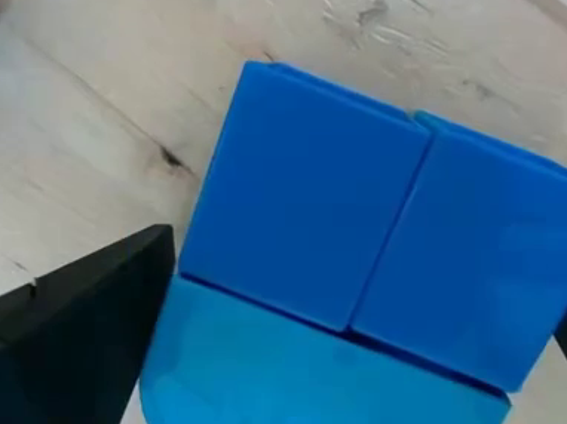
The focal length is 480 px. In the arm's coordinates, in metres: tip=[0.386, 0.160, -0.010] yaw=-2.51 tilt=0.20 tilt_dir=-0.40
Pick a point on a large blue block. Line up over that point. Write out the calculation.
Large blue block: at (319, 148)
Spot straight below the gripper: (355, 246)
Offset right in the picture: about -0.006 m
Offset up in the picture: about 0.027 m
Picture right, in the arm's axes = (cos(yaw), sin(yaw)) = (cos(-2.51), sin(-2.51)) = (-0.807, -0.590)
Picture up, in the arm's axes = (-sin(yaw), cos(yaw)) = (0.590, -0.807)
Move = offset right * picture right + offset up * picture up = -0.006 * (-0.807, -0.590) + 0.027 * (0.590, -0.807) = (0.021, -0.018) m
Goal = tip + move = (0.386, 0.160) + (0.021, -0.018) = (0.407, 0.142) m
Distance to move = sqrt(0.021^2 + (-0.018)^2) = 0.028 m
Lined up already (within 0.02 m)? 0.028 >= 0.02, so no
